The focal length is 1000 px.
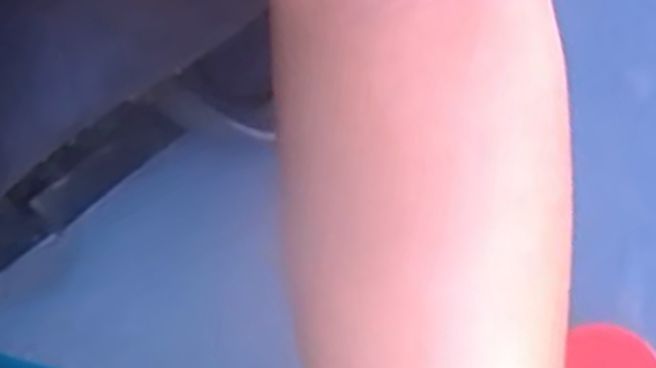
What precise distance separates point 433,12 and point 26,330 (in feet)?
1.265

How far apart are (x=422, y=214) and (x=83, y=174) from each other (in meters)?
0.429

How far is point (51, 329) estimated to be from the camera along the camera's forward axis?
60.7 centimetres

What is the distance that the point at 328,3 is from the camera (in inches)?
12.56

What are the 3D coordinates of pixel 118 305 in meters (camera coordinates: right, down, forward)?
(-0.130, 0.076, 0.627)

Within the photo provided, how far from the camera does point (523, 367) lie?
0.310 meters

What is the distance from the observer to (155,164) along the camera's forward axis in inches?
27.45

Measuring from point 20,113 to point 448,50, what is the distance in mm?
209

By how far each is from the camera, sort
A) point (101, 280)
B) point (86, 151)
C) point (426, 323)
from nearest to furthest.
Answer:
point (426, 323) < point (101, 280) < point (86, 151)

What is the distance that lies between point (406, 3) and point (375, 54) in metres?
0.019

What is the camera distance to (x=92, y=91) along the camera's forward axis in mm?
473

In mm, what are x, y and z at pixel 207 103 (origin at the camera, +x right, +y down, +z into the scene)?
(-79, -53, 661)

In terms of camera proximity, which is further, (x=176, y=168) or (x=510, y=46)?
(x=176, y=168)

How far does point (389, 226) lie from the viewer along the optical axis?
1.034 ft

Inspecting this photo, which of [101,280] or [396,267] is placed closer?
[396,267]

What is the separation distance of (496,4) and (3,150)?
235 millimetres

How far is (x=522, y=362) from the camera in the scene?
0.310m

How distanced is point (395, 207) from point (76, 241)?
38.8 centimetres

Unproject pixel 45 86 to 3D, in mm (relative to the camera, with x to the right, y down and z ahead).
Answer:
(-121, -42, 437)

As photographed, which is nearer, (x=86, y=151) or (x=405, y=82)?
(x=405, y=82)

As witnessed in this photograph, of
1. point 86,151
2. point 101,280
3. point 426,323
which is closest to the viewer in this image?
point 426,323

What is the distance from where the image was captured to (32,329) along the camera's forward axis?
1.984 feet

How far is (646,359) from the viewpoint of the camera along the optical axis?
542 mm
